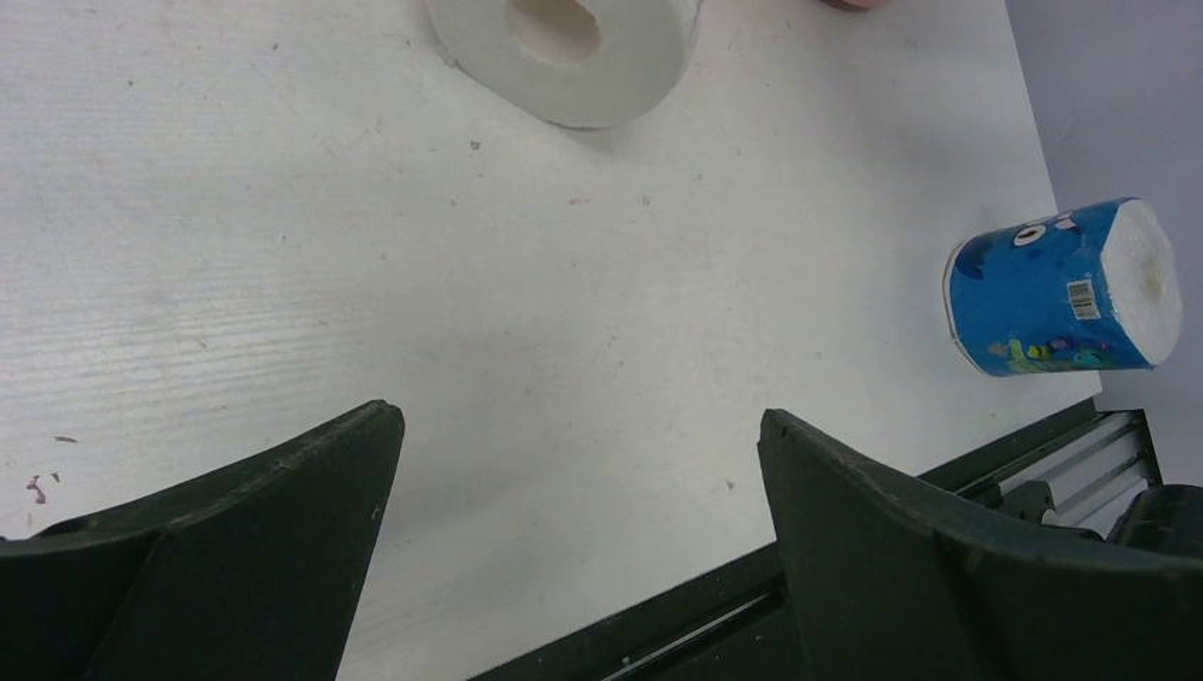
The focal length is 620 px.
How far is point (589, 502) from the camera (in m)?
0.280
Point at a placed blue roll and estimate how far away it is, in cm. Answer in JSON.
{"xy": [1063, 297], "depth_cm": 38.3}
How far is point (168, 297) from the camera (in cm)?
21.0
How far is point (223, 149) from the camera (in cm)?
22.5
